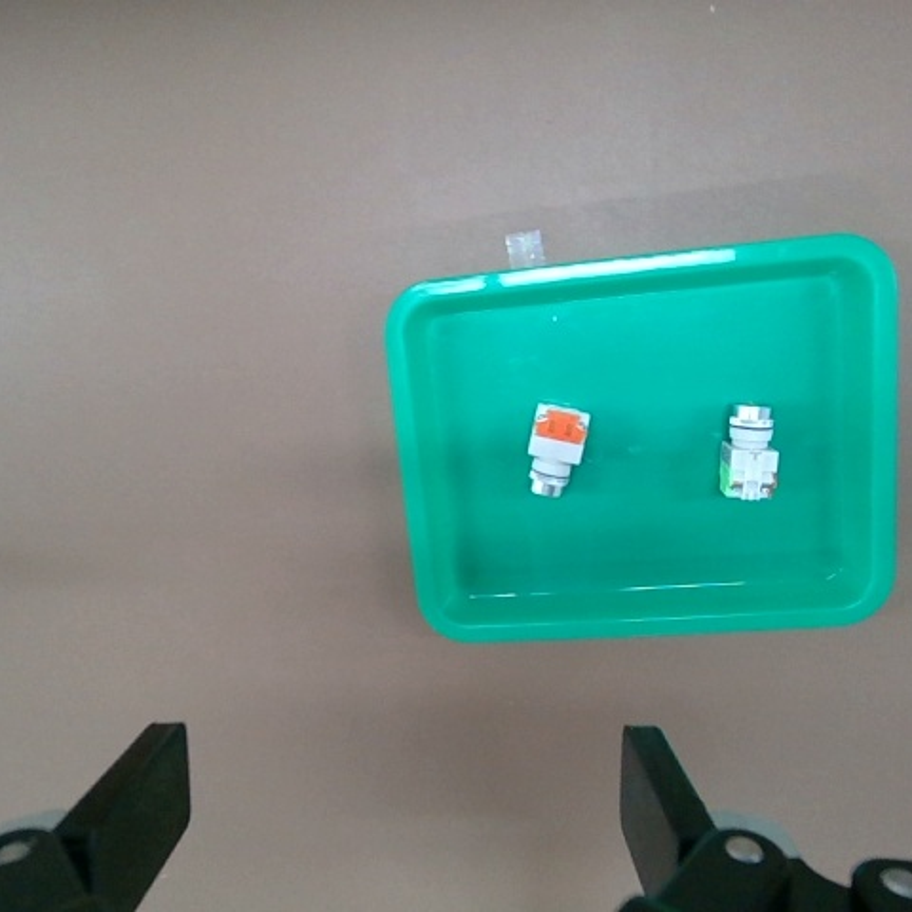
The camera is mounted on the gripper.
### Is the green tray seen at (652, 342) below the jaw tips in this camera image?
no

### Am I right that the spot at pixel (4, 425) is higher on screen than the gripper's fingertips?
yes

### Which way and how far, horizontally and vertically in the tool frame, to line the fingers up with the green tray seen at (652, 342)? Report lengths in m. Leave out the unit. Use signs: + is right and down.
[0.15, -0.12]

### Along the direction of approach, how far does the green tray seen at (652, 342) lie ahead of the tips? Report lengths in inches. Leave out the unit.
14

